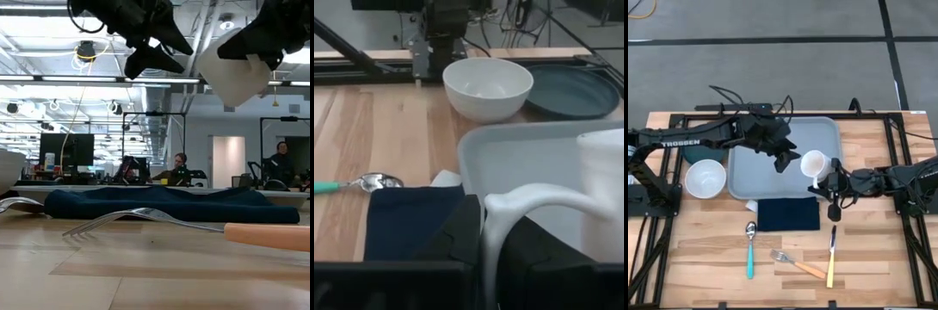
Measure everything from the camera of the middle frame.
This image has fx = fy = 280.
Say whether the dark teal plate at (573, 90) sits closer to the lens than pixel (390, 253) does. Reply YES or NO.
NO
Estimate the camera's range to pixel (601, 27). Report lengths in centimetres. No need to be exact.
Its depth is about 359 centimetres.
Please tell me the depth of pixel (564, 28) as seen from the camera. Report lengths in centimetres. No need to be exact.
About 326 centimetres.
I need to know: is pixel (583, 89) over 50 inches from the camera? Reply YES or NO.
NO
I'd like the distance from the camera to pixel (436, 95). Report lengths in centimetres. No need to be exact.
56 centimetres.
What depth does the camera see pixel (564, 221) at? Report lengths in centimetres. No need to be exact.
About 35 centimetres.
